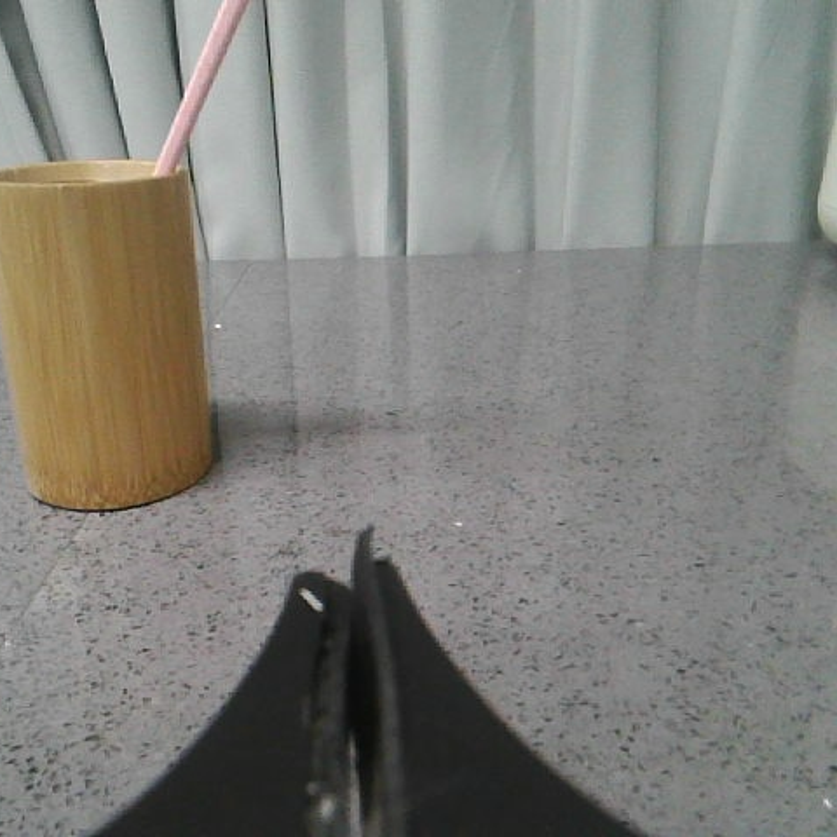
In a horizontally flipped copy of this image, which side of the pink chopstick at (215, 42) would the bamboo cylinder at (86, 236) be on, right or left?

right

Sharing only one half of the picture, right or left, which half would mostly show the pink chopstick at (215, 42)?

left

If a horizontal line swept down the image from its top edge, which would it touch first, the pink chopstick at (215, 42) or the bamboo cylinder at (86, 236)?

the pink chopstick

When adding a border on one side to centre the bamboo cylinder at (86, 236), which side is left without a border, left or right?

right

